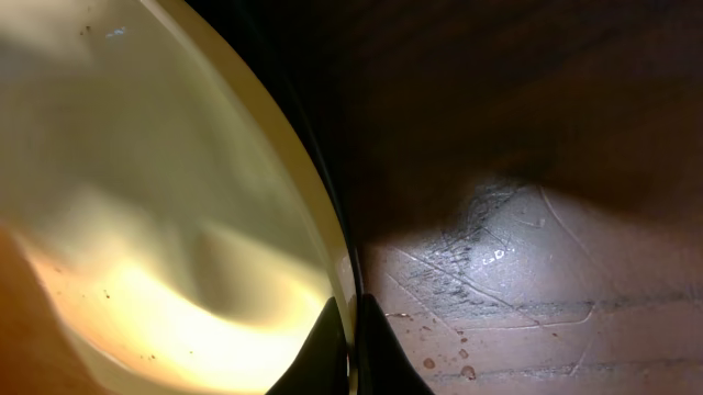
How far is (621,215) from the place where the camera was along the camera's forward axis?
85 mm

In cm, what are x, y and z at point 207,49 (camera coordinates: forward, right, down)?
(8.7, -3.5, -3.6)

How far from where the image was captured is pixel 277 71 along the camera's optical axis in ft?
0.325

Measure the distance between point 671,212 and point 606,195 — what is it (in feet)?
0.045

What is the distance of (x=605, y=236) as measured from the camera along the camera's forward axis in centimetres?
8.8

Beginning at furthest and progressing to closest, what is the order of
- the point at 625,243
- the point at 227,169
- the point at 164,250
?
the point at 164,250 > the point at 227,169 > the point at 625,243

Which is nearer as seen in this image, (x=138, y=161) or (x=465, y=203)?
(x=465, y=203)

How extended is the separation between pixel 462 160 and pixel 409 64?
28mm

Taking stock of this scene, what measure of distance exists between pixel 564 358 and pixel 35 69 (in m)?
0.193

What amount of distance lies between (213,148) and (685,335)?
139 millimetres

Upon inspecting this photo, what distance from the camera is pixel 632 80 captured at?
0.243 feet

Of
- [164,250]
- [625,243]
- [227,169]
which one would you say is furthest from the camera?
[164,250]

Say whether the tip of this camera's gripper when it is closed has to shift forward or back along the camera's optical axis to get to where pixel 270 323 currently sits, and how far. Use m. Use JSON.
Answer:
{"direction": "forward", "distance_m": 0.037}

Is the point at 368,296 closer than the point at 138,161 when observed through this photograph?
Yes

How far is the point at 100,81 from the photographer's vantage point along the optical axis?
0.115 m

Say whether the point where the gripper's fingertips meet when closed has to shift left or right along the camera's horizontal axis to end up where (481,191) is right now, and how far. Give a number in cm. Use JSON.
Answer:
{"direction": "right", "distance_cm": 3.5}

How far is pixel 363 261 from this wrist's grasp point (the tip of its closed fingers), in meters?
0.025

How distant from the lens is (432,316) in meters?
0.115

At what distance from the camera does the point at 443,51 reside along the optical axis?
8.3 cm

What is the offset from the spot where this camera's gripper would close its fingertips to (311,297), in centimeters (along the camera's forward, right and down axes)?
(2.2, -1.2, -0.1)

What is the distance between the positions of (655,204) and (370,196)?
6.9 cm

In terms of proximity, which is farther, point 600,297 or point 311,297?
point 311,297

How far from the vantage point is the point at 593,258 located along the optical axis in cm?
9.1

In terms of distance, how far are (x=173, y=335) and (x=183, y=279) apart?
31 millimetres

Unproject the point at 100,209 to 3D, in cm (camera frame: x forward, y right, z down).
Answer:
(14.2, -9.9, 0.5)

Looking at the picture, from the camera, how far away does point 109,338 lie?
16.3cm

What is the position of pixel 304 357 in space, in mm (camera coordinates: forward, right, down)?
(64, -8, 29)
